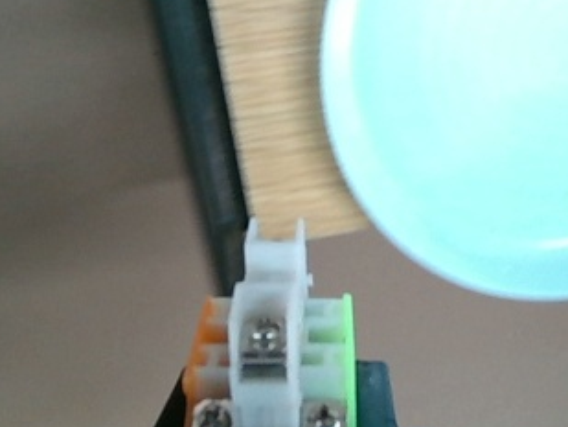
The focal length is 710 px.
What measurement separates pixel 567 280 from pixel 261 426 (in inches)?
7.39

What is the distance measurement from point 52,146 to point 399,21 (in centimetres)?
25.1

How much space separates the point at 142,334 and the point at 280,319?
1.216ft

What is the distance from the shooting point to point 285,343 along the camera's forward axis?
4.56 inches

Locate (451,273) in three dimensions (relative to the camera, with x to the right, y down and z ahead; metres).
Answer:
(0.060, 0.021, 0.254)

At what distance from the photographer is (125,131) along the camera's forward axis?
411 mm

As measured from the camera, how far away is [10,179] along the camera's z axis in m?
0.418

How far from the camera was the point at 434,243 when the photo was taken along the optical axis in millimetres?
254

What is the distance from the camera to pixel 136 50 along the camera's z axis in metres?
0.391

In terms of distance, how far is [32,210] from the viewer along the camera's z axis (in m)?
0.428

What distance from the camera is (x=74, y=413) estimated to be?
1.626ft

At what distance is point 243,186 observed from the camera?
25.6 cm

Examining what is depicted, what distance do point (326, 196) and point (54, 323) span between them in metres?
0.270

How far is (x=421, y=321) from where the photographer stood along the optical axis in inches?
19.24

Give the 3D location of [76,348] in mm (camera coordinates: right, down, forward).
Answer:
(-132, 85, 474)

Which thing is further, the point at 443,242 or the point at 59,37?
the point at 59,37

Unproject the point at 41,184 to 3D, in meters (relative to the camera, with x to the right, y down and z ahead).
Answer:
(-0.140, -0.017, 0.421)

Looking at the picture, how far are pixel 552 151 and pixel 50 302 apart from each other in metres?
0.323

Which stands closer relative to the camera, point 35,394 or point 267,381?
point 267,381

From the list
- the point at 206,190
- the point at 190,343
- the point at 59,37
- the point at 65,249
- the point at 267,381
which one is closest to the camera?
the point at 267,381

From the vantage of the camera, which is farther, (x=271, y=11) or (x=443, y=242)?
(x=443, y=242)

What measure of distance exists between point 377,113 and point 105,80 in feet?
0.689

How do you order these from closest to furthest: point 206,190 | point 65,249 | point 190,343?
point 206,190, point 65,249, point 190,343
